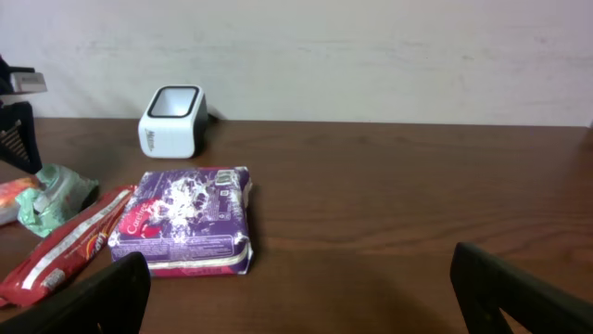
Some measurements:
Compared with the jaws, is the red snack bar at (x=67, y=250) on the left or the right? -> left
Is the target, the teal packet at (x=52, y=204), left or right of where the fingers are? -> left
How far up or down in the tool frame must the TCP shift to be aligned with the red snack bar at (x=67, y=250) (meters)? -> down: 0.124
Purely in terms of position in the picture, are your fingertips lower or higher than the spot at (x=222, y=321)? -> higher
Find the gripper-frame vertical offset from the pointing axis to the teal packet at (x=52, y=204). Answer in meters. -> down: 0.101
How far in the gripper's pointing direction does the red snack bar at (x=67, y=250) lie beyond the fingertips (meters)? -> 0.156
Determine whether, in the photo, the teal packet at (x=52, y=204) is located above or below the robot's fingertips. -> above
